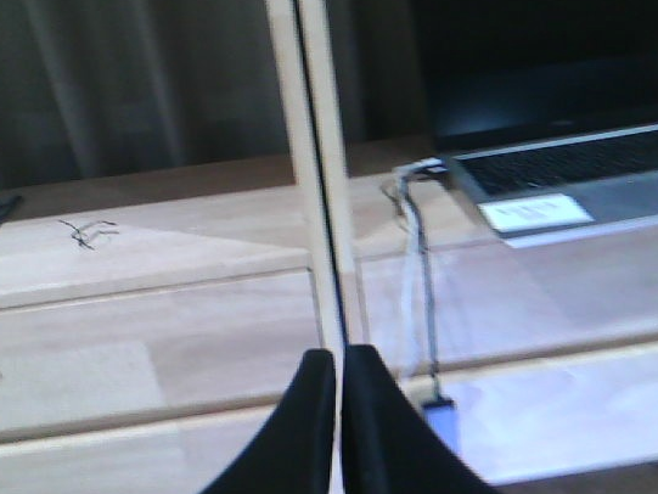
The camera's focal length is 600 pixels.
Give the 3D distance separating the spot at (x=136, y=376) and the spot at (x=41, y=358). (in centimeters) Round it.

About 9 cm

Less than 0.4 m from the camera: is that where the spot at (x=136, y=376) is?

No

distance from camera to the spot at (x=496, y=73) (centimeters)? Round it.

About 70 cm

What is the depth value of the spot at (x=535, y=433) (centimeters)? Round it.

About 67 cm

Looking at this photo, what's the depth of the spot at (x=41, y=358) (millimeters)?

About 579 mm

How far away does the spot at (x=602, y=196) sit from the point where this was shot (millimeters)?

About 550 mm

